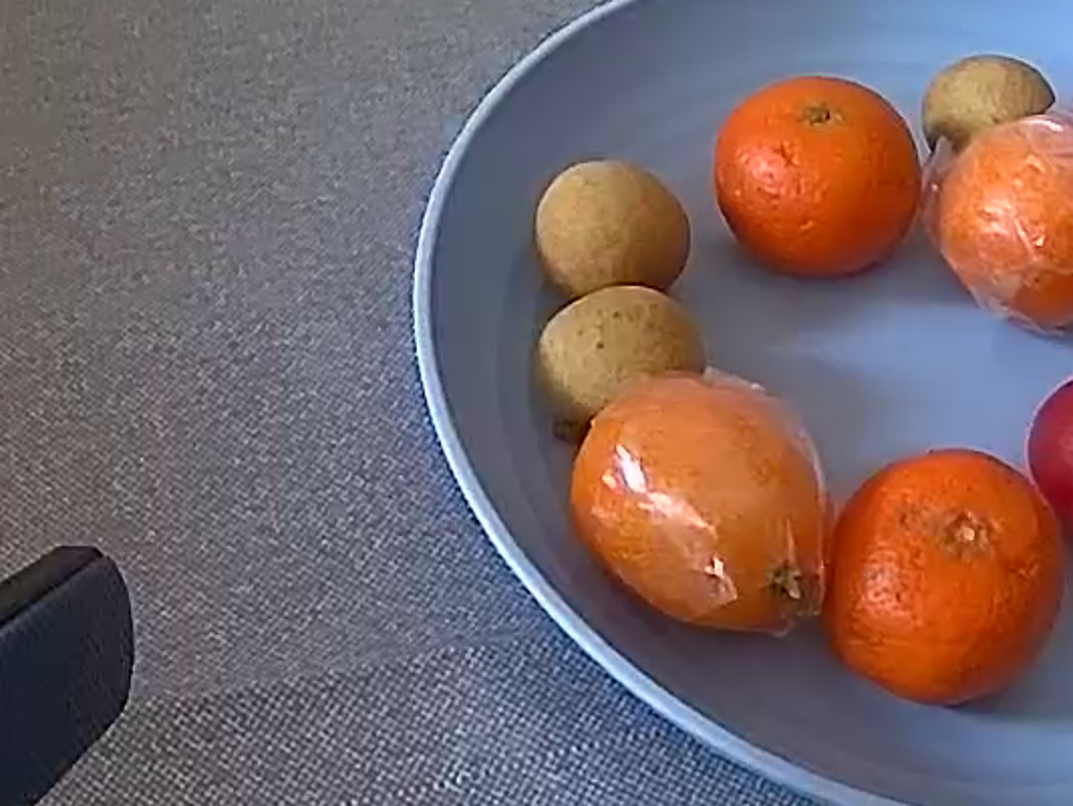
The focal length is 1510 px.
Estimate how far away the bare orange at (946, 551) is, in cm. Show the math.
Physical size ≈ 3.8 cm
Endpoints: (939, 704), (952, 450)
Apparent size = √((952 − 939)² + (704 − 450)²) = 254 px
Depth = focal length × physical size ÷ apparent size = 1510 × 3.8 ÷ 254 = 22.6 cm
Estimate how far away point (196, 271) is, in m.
0.271
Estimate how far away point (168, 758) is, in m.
0.203
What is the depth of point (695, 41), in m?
0.299
